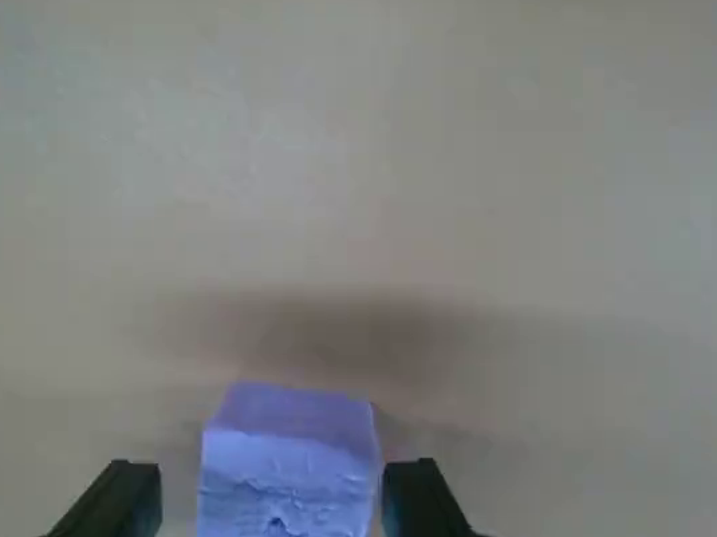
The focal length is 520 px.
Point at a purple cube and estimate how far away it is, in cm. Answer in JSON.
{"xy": [284, 517], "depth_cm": 17.0}
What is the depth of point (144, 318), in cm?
22.2
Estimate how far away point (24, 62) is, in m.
0.21
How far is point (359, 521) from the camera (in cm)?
17.0
